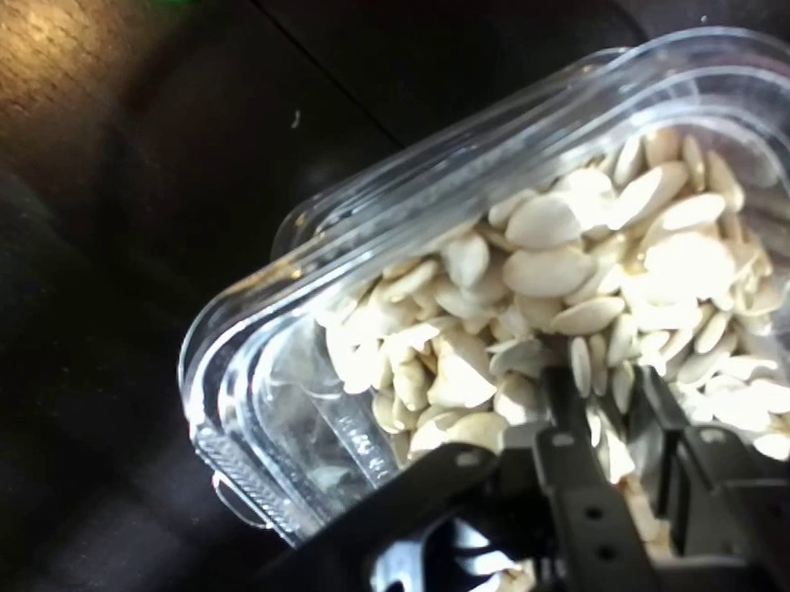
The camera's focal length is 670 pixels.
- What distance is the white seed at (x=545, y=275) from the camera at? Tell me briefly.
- Close to 14.6 centimetres.
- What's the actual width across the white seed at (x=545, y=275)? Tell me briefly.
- Roughly 1.0 centimetres.
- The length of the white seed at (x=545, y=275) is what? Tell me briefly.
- I'd put the white seed at (x=545, y=275) at 2.0 centimetres.
